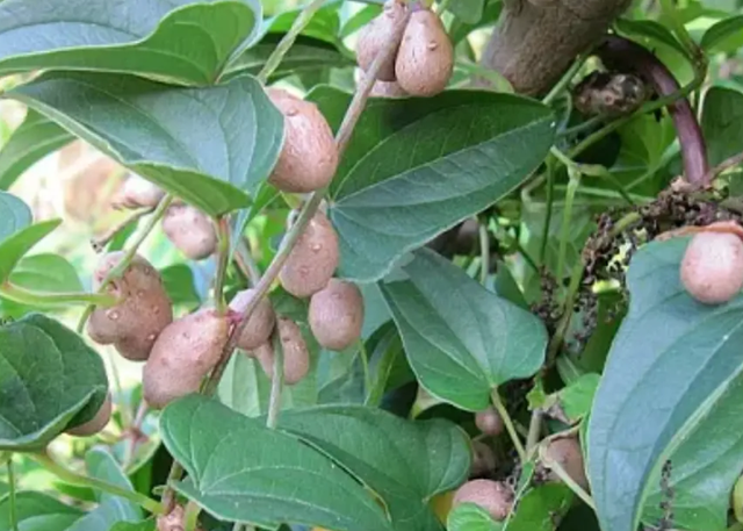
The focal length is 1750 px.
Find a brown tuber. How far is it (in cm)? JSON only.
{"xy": [130, 308], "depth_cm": 45.4}
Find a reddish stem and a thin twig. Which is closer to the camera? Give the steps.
Reddish stem: pixel (664, 87), depth ~ 53.6 cm
Thin twig: pixel (128, 256), depth ~ 45.3 cm
Comparison: 45.3 < 53.6
Closer to the camera: thin twig
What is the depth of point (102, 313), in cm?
45.6
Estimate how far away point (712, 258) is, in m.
0.429
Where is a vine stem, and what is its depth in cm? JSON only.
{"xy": [298, 223], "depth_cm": 45.1}
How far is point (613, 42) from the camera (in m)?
0.540
